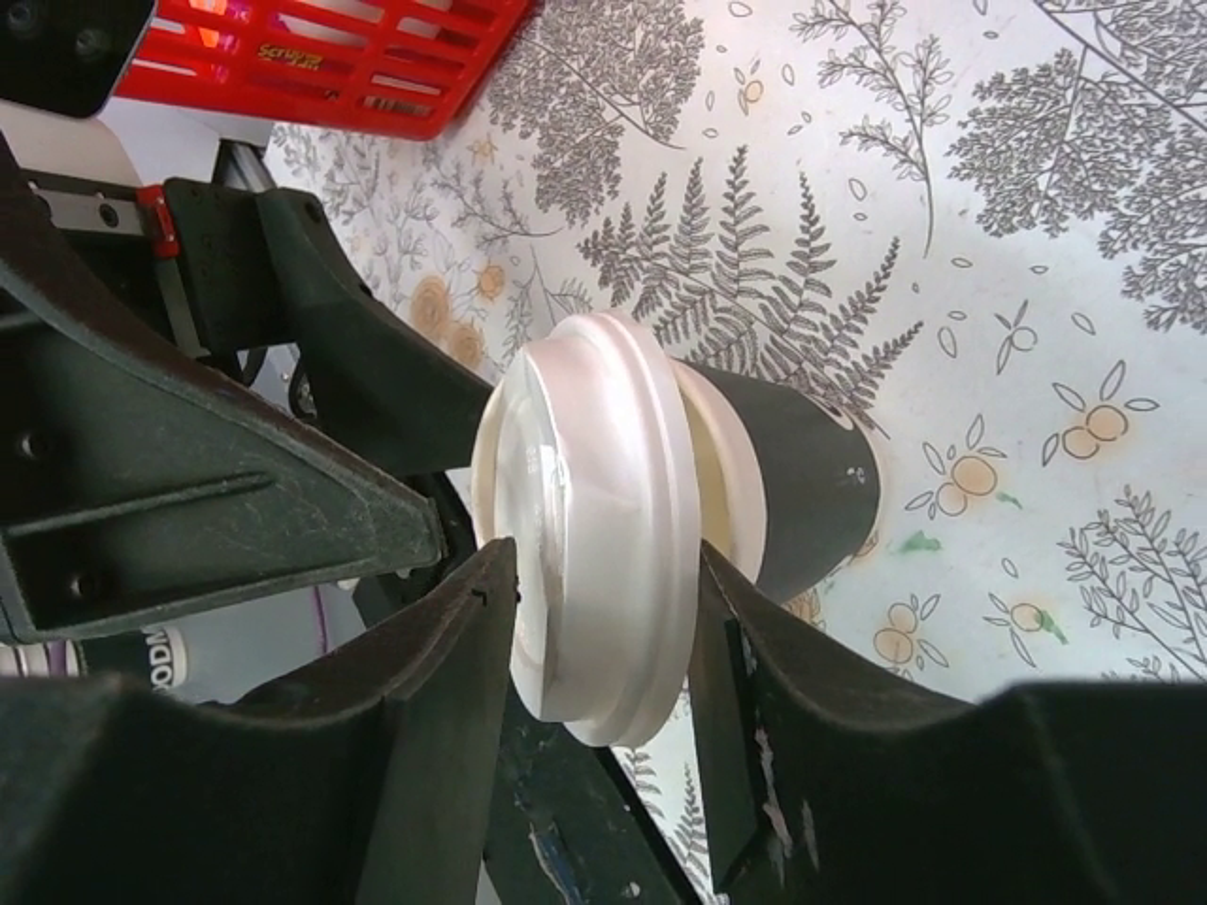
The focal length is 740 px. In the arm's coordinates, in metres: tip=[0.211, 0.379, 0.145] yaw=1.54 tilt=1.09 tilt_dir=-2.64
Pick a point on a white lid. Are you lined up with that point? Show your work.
White lid: pixel (585, 466)
Going straight down, the gripper lands at: (597, 556)
Gap right in the image ≈ 0.004 m
Gap up in the image ≈ 0.018 m
Image right, in the arm's axes = (cos(yaw), sin(yaw)) = (cos(1.54), sin(1.54)) = (0.031, 1.000)
Image up, in the arm's axes = (-sin(yaw), cos(yaw)) = (-1.000, 0.031)
Move = gap right × image right + gap up × image up = 0.004 × (0.031, 1.000) + 0.018 × (-1.000, 0.031) = (-0.018, 0.005) m
New position = tip + move = (0.211, 0.379) + (-0.018, 0.005) = (0.193, 0.384) m
Distance to move = √((-0.018)² + 0.005²) = 0.019 m
Lined up (within 0.02 m)? 0.019 < 0.02, so yes
